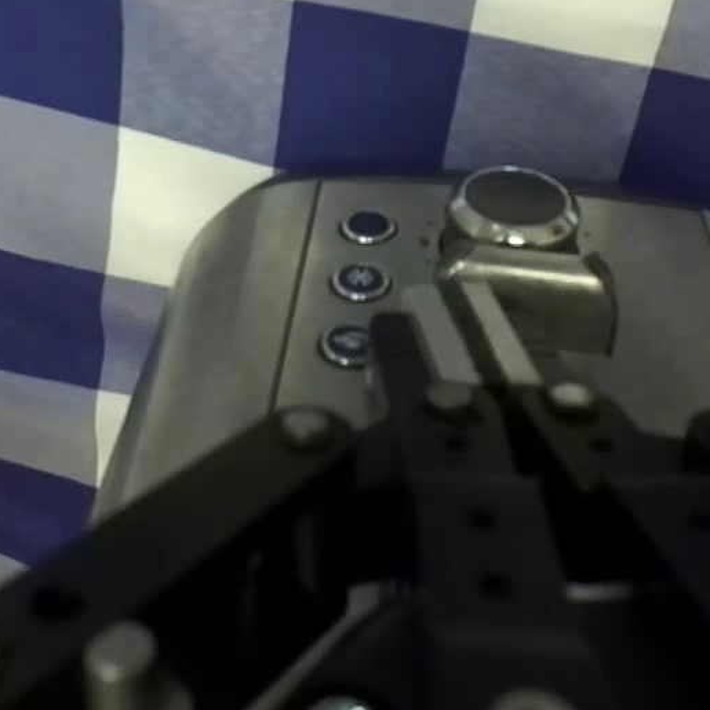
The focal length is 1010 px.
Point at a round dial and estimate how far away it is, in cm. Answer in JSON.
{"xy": [513, 206], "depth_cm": 18.5}
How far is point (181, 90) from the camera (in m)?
0.26
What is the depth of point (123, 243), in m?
0.28
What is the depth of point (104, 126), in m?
0.27
